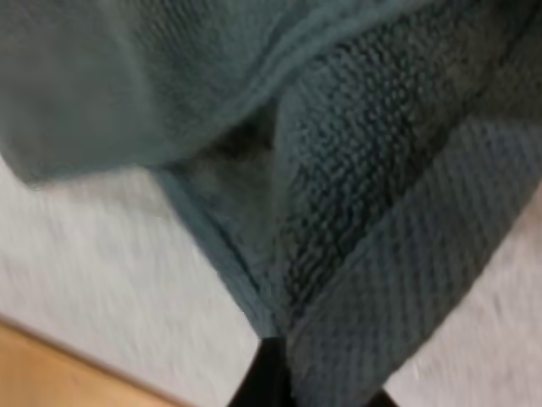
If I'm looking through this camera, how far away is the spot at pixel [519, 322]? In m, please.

0.186

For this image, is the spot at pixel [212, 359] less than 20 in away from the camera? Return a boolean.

true

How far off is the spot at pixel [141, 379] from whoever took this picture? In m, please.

0.295

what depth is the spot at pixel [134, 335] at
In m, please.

0.272

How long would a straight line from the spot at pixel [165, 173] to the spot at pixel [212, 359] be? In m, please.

0.131

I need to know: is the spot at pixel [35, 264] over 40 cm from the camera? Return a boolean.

false

